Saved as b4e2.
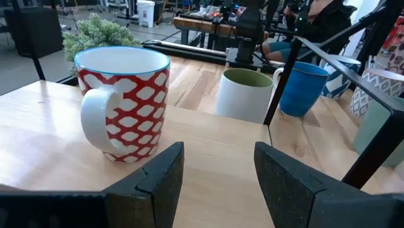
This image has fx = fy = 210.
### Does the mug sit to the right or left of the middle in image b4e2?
left

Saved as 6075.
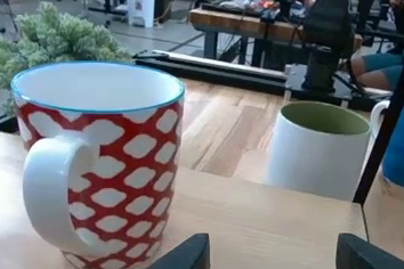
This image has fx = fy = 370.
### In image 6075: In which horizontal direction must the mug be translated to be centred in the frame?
right

